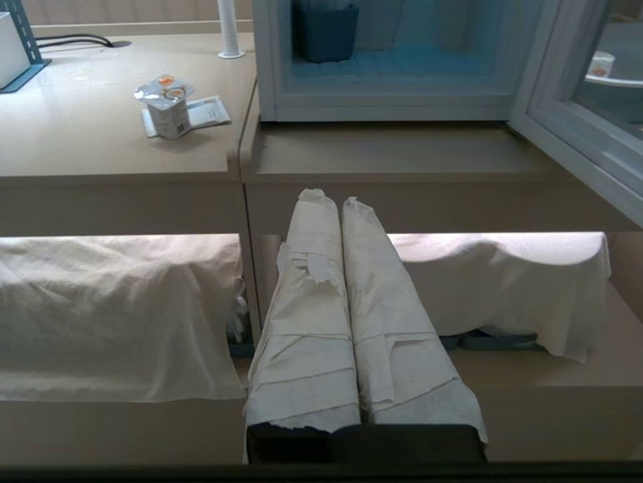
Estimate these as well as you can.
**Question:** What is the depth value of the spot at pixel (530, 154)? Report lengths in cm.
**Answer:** 58.3 cm.

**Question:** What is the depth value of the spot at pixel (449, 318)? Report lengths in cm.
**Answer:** 86.7 cm.

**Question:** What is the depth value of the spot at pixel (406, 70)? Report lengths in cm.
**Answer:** 65.5 cm.

